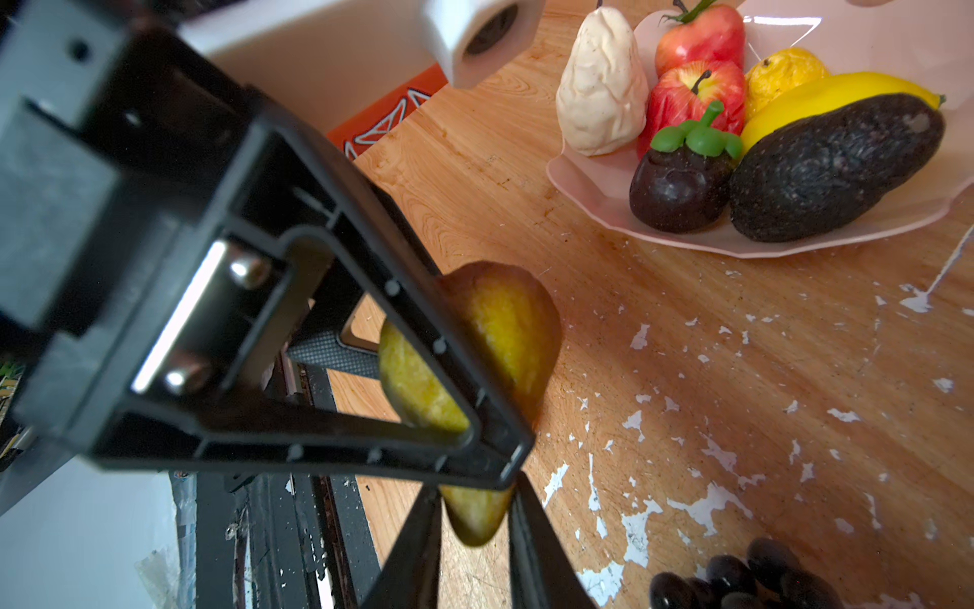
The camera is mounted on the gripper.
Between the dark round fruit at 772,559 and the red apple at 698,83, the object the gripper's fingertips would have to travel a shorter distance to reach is the dark round fruit.
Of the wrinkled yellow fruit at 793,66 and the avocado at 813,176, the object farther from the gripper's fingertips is the wrinkled yellow fruit.
